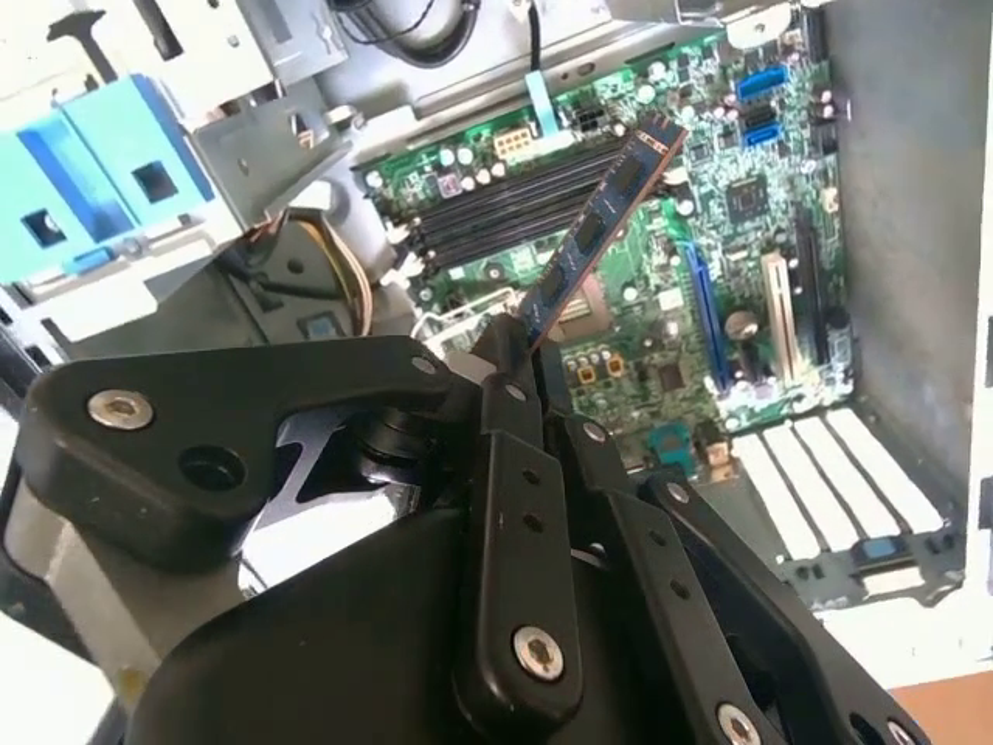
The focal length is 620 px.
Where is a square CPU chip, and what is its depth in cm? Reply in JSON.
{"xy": [747, 194], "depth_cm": 33.5}
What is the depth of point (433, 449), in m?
0.111
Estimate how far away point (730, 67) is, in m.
0.304
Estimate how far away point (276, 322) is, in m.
0.392
